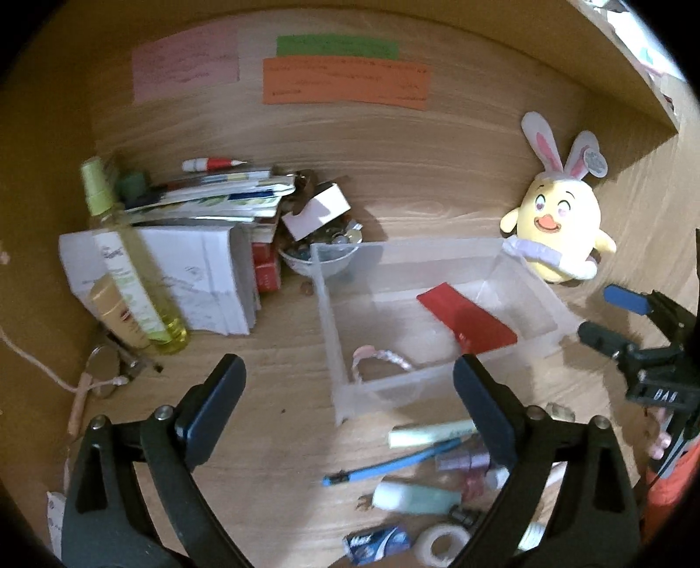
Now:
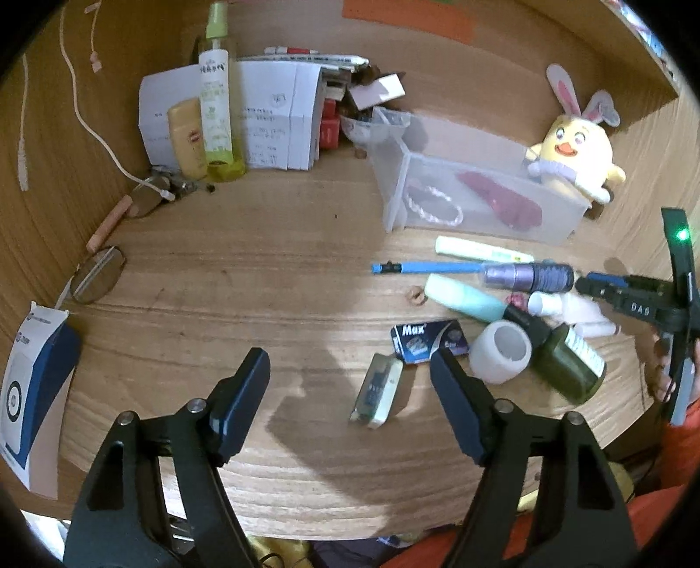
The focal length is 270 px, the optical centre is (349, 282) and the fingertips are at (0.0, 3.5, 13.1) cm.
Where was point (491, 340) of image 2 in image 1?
[427, 550]
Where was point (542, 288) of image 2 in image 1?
[499, 468]
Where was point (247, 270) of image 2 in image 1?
[208, 487]
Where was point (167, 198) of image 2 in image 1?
[120, 383]
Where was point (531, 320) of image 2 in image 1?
[475, 518]
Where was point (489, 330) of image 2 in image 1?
[427, 541]
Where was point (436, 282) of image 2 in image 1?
[383, 493]
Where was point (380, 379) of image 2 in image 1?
out of view
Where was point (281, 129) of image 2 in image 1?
[209, 301]
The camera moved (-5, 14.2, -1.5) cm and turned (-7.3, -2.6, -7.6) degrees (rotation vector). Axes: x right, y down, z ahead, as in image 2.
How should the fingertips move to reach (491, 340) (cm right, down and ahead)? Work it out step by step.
In image 1: (427, 550)
Lens distortion: too large to triangulate
Estimated depth ≈ 14.6 cm
Right of the camera ≈ 8.7 cm
Down from the camera ≈ 3.5 cm
Offset = (right, down, depth) − fingertips = (8.7, 3.5, 14.6) − (0.0, 3.5, 13.1) = (8.7, 0.0, 1.5) cm
If I closed now, would that point be between the fingertips? no
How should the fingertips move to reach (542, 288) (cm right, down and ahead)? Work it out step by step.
In image 1: (499, 468)
Lens distortion: too large to triangulate
Estimated depth ≈ 18.5 cm
Right of the camera ≈ 16.2 cm
Down from the camera ≈ 0.5 cm
Offset = (right, down, depth) − fingertips = (16.2, 0.5, 18.5) − (0.0, 3.5, 13.1) = (16.2, -3.0, 5.4) cm
If I closed now, would that point be between the fingertips? no
